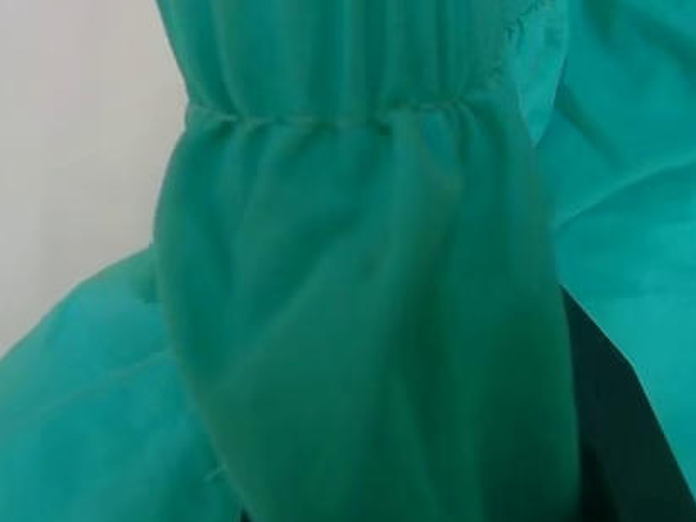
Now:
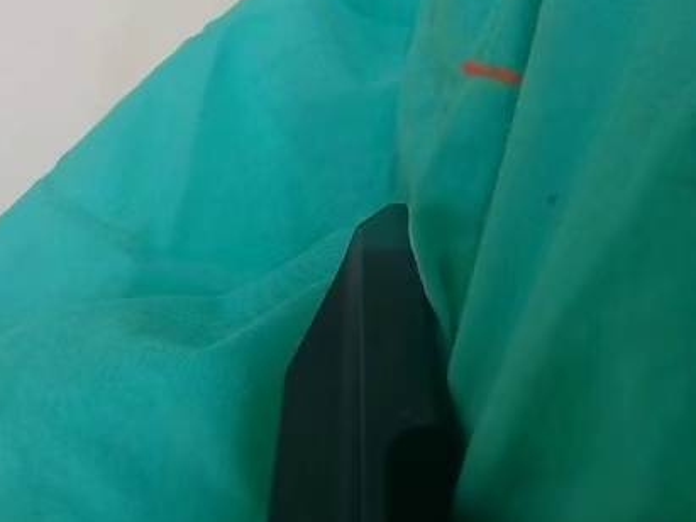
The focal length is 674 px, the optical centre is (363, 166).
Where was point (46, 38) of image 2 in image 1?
out of view
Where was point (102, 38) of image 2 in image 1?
out of view
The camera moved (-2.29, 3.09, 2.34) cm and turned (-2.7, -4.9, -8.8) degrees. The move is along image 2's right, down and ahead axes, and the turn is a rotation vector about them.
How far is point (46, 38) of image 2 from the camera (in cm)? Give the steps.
Match in image 1: out of view, so can't triangulate
Depth by eye ≈ 20.8 cm
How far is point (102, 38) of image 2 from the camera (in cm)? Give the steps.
Match in image 1: out of view, so can't triangulate
Depth by eye ≈ 20.1 cm
